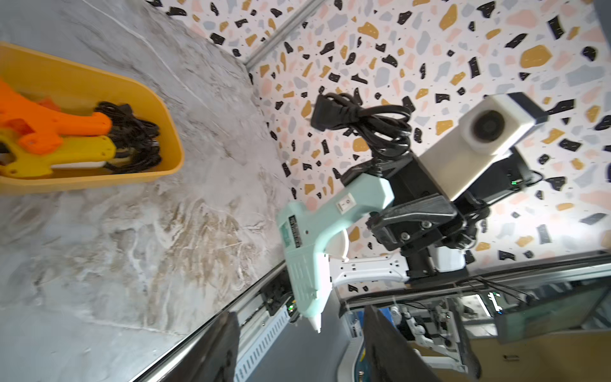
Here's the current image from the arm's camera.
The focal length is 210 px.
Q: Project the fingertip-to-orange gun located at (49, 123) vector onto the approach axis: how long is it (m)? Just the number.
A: 0.197
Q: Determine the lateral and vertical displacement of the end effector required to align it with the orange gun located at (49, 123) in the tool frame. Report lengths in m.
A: 0.292 left, then 0.049 up
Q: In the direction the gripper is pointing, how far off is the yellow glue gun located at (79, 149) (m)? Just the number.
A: 0.217
